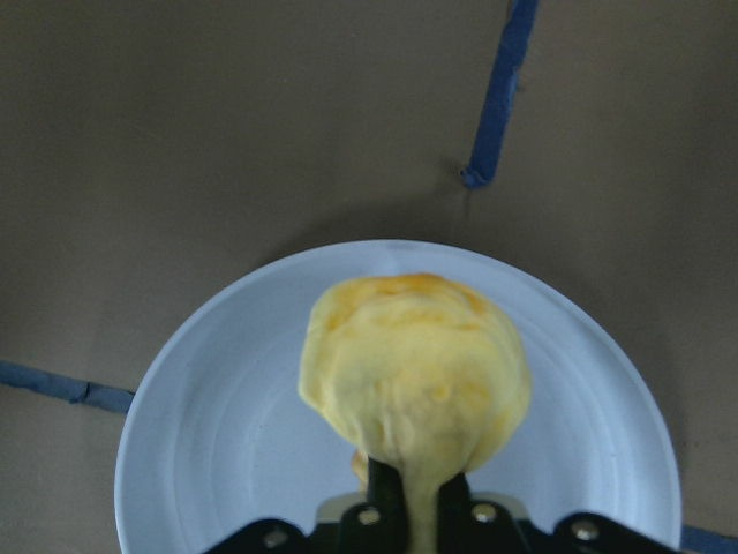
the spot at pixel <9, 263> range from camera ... 215 millimetres
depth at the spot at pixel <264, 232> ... 205 millimetres
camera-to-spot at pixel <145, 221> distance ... 208 millimetres
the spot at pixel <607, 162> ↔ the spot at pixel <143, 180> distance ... 173 millimetres
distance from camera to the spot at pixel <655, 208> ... 193 millimetres
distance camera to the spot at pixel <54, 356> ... 219 millimetres
